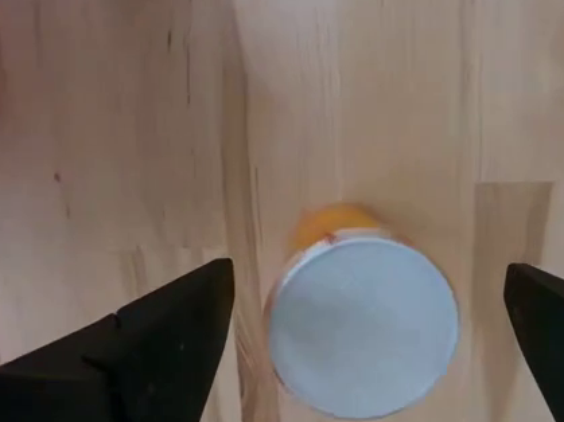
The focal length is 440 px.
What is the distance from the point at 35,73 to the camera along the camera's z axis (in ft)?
0.525

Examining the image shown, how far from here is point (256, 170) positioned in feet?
0.534

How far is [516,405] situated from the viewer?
0.175 meters

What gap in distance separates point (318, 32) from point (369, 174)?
0.054 m

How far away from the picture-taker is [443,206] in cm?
16.3

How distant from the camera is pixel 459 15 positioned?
0.151 metres

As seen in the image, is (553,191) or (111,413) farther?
(553,191)

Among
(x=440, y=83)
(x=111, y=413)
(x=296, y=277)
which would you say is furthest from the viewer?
(x=440, y=83)

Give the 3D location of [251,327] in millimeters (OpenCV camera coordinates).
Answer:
(-11, 45, 173)

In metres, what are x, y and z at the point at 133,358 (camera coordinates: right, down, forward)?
(-0.021, 0.021, 0.066)

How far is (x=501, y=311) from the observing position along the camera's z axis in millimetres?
169

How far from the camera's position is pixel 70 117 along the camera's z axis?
0.162m

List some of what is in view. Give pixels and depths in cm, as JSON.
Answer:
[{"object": "white cap", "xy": [362, 325], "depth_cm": 10.0}]

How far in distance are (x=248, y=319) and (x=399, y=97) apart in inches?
4.02

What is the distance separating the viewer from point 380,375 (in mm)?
102

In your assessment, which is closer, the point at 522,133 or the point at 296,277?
the point at 296,277

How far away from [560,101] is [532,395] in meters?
0.124

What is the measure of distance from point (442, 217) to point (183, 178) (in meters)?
0.098
